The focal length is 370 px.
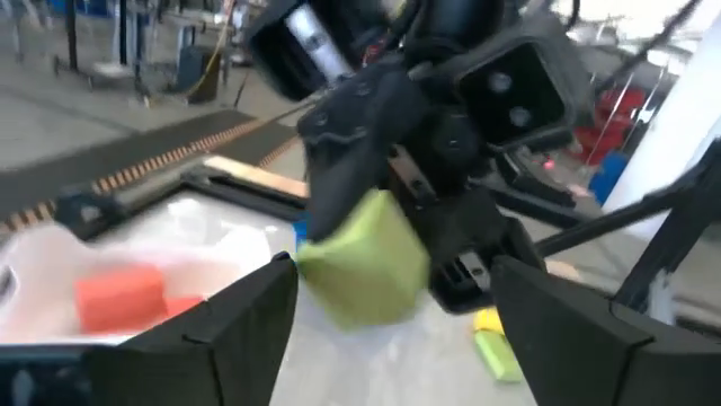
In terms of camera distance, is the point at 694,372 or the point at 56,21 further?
the point at 56,21

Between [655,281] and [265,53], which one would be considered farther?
[655,281]

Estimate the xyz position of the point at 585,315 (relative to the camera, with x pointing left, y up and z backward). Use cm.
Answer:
(-4.2, -2.1, -6.9)

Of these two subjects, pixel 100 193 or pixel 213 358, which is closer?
pixel 213 358

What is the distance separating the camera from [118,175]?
2117 mm

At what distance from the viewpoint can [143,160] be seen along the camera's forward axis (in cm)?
236.9

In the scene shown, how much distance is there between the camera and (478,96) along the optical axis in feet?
0.56

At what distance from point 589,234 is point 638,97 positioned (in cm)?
490.0

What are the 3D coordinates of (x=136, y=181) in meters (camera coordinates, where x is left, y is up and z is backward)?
(1.326, 0.148, -2.114)

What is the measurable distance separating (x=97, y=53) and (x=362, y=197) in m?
4.85

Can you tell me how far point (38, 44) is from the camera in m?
3.62

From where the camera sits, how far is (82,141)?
2.39 meters

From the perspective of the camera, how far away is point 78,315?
1.003ft

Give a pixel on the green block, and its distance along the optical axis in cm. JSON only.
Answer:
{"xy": [361, 262], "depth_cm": 10.7}

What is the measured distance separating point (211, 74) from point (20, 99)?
1583mm

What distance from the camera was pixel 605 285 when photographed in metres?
0.62

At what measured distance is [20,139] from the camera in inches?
86.75

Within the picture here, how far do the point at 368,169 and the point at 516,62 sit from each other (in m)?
0.08
